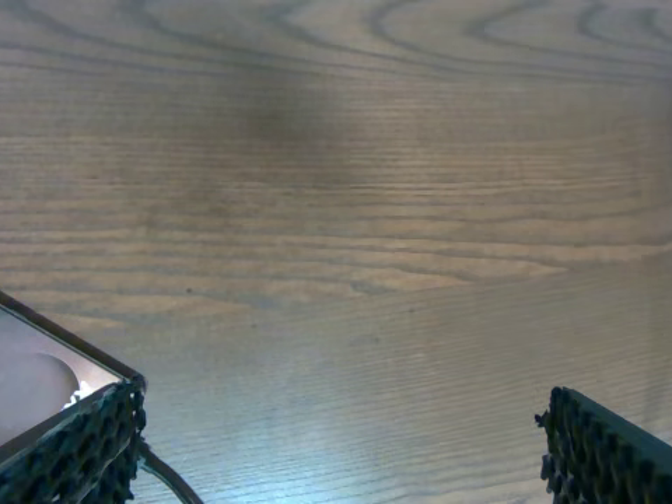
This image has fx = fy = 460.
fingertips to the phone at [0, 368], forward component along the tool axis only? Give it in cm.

15 centimetres

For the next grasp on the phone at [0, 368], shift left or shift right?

left

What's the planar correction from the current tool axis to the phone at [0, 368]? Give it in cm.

22 centimetres left / 12 centimetres down

